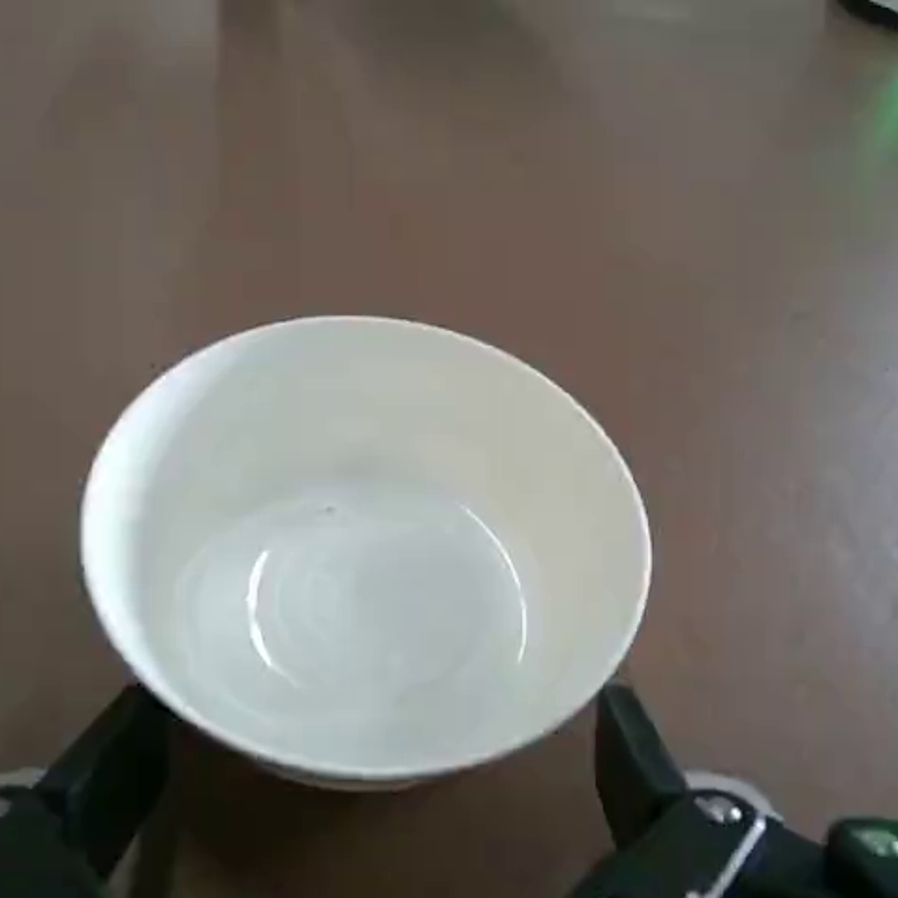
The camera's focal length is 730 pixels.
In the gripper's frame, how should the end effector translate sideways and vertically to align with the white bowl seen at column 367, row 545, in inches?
The alignment correction needed for the white bowl seen at column 367, row 545 in gripper coordinates is 0.3 inches left and 0.9 inches up.

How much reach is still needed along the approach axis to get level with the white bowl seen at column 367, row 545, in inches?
The remaining forward travel before the fingers are even with the white bowl seen at column 367, row 545 is 1.8 inches.

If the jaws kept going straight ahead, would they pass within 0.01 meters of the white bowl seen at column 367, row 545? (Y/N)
N

